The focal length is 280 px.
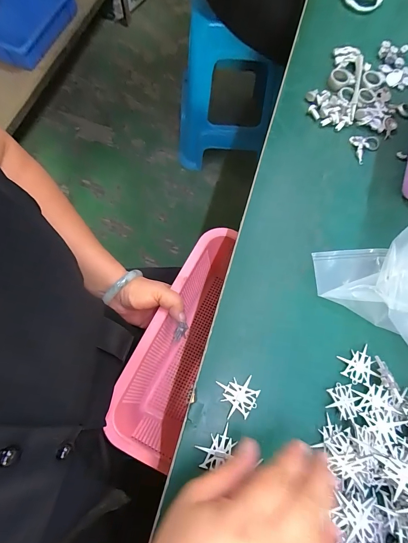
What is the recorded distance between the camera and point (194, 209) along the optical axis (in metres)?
1.156

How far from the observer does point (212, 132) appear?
1.084 meters

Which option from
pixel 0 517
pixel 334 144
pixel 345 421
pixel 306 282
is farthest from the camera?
pixel 334 144

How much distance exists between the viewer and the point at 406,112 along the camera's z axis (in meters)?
0.376

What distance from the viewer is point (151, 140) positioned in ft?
4.184

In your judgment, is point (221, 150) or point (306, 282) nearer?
point (306, 282)

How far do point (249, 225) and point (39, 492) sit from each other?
10.93 inches

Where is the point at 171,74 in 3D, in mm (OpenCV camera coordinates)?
(-141, -878, 1396)

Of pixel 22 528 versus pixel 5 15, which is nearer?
pixel 22 528

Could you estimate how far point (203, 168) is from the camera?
3.908ft

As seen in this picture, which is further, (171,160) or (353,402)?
(171,160)

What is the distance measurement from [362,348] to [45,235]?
30.8cm

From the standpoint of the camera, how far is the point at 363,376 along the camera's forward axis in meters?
0.249

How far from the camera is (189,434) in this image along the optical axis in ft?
0.763

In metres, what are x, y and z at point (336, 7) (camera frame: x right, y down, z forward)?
(0.191, -0.371, 0.439)

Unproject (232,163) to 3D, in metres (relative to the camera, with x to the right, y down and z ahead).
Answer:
(0.114, -0.408, 1.145)

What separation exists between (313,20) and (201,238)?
34.5 cm

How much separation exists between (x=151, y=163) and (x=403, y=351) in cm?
115.1

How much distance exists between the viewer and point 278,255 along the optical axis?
0.297m

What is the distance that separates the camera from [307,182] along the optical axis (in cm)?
33.2

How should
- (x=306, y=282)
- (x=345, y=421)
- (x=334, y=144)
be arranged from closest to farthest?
(x=345, y=421) → (x=306, y=282) → (x=334, y=144)

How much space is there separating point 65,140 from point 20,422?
4.242ft

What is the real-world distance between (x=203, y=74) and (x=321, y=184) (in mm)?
829
